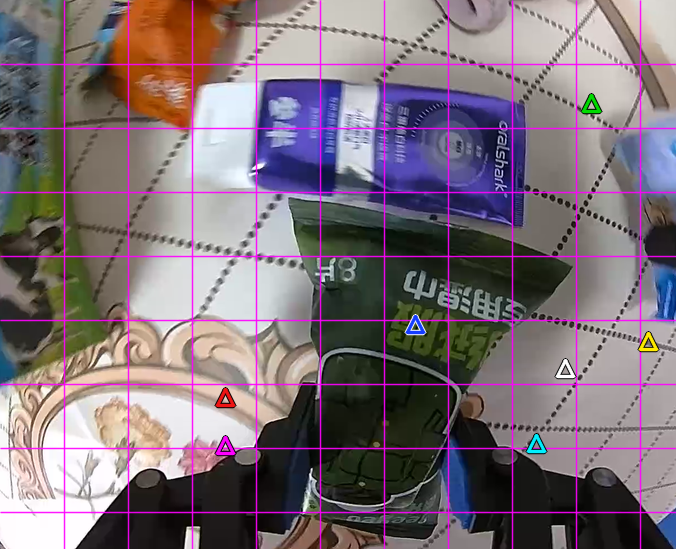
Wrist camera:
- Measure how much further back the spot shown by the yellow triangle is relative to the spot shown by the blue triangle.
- 9.0 centimetres
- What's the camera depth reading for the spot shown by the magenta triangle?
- 18.8 centimetres
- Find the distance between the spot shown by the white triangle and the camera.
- 17.7 centimetres
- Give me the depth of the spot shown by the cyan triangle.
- 18.0 centimetres
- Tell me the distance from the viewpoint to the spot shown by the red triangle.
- 18.6 centimetres
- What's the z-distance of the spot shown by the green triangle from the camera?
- 16.6 centimetres
